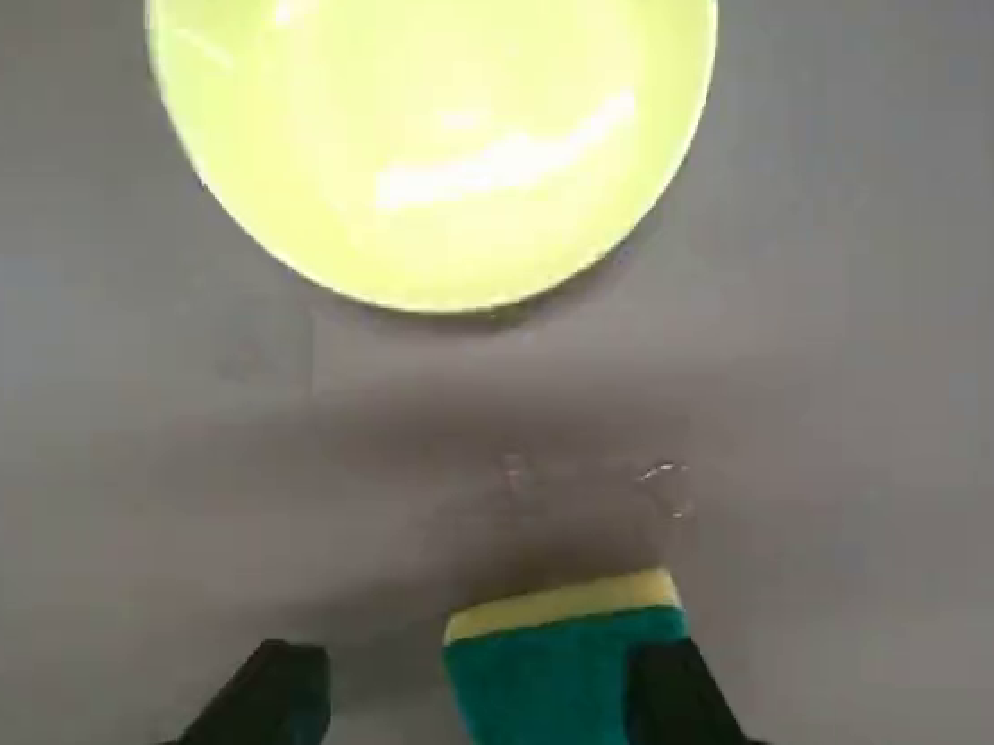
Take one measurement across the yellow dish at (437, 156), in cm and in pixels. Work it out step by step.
Real span ≈ 11.1 cm
Edge pixels: (190, 156), (681, 156)
Span in pixels = 681 - 190 = 491 px
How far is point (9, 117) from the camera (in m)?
0.189
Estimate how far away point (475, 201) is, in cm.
18.7
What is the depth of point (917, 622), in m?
0.219
